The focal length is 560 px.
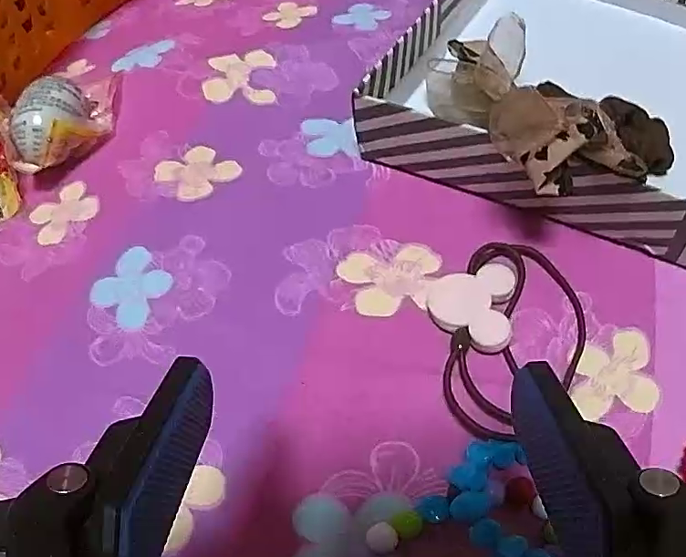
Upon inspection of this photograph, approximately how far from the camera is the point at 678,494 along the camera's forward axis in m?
0.07

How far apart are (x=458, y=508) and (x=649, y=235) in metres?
0.13

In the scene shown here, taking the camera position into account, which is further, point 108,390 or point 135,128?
point 135,128

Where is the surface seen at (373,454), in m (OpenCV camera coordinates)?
(0.010, 0.057, 0.177)

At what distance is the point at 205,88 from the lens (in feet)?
0.98

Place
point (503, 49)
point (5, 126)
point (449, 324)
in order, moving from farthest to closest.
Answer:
point (5, 126) → point (503, 49) → point (449, 324)

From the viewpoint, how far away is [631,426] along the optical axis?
17.0 centimetres

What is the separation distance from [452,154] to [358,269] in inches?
2.42

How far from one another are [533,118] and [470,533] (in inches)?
5.53

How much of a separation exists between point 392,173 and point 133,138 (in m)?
0.15

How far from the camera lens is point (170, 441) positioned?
91mm

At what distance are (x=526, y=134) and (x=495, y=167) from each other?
0.109 ft

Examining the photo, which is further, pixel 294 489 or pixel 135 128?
pixel 135 128

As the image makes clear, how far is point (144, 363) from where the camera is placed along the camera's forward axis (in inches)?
8.06

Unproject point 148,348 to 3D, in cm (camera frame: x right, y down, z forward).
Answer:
(-7.6, 2.8, 20.9)

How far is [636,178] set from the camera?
184 mm

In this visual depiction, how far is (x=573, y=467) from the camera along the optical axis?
82 mm

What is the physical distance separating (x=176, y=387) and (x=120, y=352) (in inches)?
4.80

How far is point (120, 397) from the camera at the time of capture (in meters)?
0.20

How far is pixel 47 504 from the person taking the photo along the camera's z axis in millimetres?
70

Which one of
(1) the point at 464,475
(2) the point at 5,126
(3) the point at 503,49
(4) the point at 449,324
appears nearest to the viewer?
(1) the point at 464,475

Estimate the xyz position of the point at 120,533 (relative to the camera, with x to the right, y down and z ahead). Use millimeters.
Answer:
(-32, 37, 70)

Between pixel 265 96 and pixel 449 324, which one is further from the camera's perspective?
pixel 265 96
